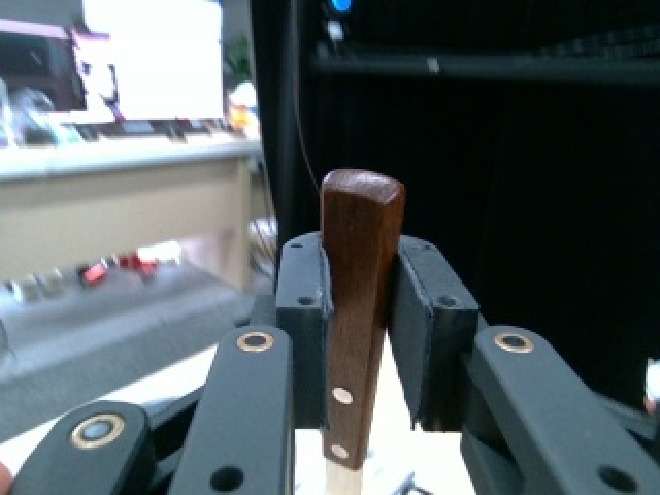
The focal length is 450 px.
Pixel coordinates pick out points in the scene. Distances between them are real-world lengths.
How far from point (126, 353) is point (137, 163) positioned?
2.481ft

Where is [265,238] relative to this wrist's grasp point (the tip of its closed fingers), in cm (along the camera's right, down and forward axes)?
(-36.6, -5.9, 235.1)

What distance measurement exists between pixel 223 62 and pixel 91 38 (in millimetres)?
602

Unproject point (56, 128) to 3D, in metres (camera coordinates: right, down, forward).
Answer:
(-1.159, -0.503, 1.853)

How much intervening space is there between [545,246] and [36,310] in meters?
2.07

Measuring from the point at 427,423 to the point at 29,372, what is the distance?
1.90 m

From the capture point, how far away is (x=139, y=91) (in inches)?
79.73

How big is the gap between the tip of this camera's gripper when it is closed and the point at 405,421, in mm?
453

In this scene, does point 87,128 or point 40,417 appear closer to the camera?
point 40,417

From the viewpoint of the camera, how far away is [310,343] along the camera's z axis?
76mm

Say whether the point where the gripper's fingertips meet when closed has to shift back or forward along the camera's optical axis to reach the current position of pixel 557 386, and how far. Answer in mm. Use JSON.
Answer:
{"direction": "back", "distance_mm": 52}

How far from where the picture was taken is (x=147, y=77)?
203.1 centimetres

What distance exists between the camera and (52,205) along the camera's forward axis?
1.61m

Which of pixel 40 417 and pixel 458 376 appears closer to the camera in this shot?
pixel 458 376

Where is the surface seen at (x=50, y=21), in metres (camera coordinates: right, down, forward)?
(-1.269, -1.025, 1.980)

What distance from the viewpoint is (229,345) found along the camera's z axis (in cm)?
6.9

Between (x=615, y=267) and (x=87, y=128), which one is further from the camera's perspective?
(x=87, y=128)

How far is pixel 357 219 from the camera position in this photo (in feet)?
0.30

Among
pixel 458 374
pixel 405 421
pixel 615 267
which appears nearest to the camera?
pixel 458 374

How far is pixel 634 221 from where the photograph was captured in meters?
0.78

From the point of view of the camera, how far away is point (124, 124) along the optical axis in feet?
6.63

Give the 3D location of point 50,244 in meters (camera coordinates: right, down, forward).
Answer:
(-1.045, -0.012, 1.635)

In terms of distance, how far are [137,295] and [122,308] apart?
0.13 metres

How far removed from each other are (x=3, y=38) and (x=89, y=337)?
4.461ft

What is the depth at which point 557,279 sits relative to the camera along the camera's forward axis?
86.9 cm

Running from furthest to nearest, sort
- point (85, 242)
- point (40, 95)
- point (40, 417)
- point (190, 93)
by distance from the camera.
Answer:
point (190, 93) → point (40, 95) → point (85, 242) → point (40, 417)

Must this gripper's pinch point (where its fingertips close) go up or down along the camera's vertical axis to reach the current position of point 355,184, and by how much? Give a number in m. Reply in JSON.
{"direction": "up", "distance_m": 0.020}
